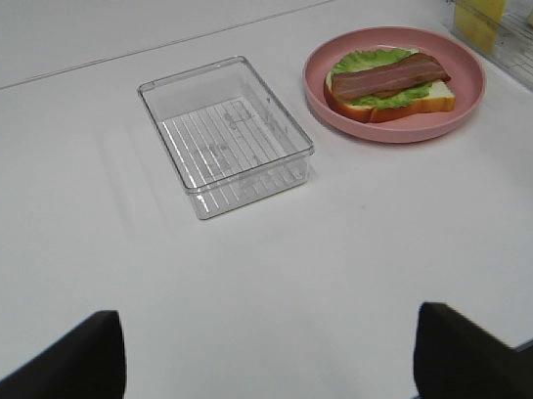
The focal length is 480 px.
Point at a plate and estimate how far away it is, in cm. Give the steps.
Position in the image: (465, 68)
Edge pixels: (304, 84), (484, 84)
Apparent span = 484 - 304 = 180 px
Actual span ~ 20.4 cm
Distance = focal length * actual span / apparent span = 480 * 20.4 / 180 = 54.4 cm
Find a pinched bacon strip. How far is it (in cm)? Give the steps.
Position in the image: (386, 80)
Edge pixels: (333, 92), (441, 64)
Apparent span = sqrt((441 - 333)**2 + (92 - 64)**2) = 112 px
Actual span ~ 13.1 cm
Distance = focal length * actual span / apparent span = 480 * 13.1 / 112 = 56.1 cm
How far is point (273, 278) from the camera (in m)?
0.426
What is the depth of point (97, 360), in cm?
10.2
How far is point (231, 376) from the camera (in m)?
0.369
